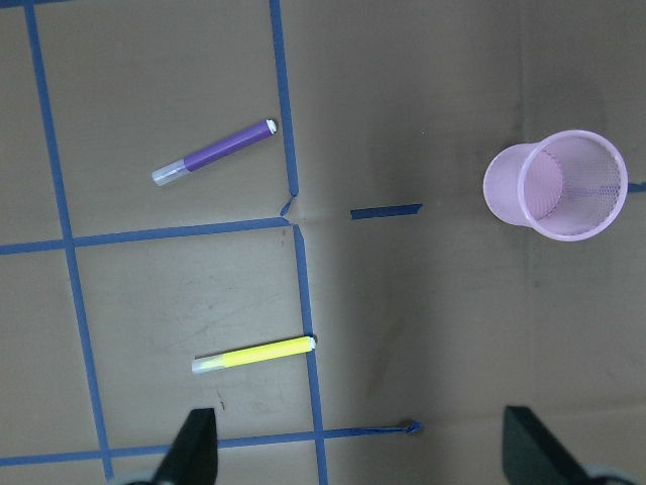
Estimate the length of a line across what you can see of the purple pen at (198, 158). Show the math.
Real size: about 13.6 cm
Endpoints: (154, 179), (275, 124)
Size in pixels = sqrt((275 - 154)^2 + (179 - 124)^2) = 133 px
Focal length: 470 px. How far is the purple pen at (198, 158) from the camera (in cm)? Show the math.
Distance = focal length * real size / size in pixels = 470 * 13.6 / 133 = 48.1 cm
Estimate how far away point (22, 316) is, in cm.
49.8
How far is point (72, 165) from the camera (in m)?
0.476
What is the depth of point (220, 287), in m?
0.493
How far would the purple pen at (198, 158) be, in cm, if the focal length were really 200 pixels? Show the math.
Distance = focal length * real size / size in pixels = 200 * 13.6 / 133 = 20.5 cm
